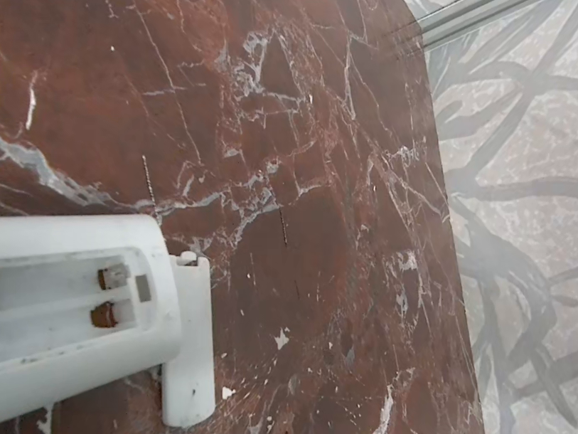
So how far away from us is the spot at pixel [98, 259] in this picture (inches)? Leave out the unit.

5.7

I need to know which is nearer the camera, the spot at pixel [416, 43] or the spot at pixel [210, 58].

spot at pixel [210, 58]

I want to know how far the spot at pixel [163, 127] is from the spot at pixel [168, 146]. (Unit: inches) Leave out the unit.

0.3

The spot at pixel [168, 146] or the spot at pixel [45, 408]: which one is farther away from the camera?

spot at pixel [168, 146]

